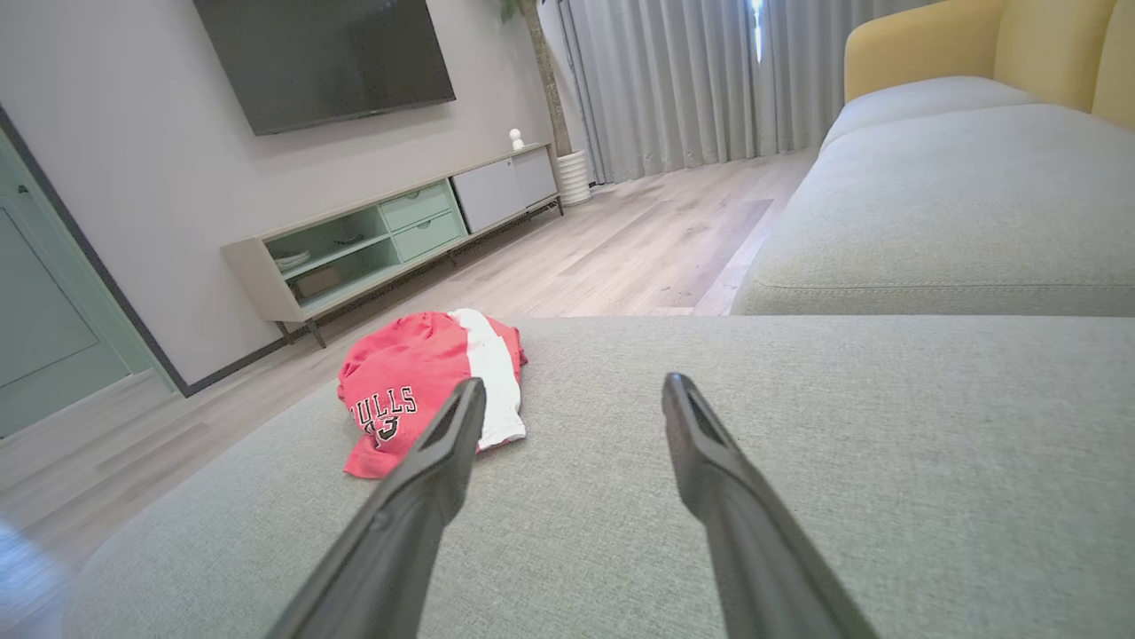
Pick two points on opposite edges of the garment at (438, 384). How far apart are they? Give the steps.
True span ≈ 14.7 cm
Edge pixels: (347, 409), (523, 362)
Span in the image = sqrt((523 - 347)^2 + (409 - 362)^2) = 182 px
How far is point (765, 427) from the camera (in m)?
0.25
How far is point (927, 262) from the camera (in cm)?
45.4
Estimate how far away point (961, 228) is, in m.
0.47
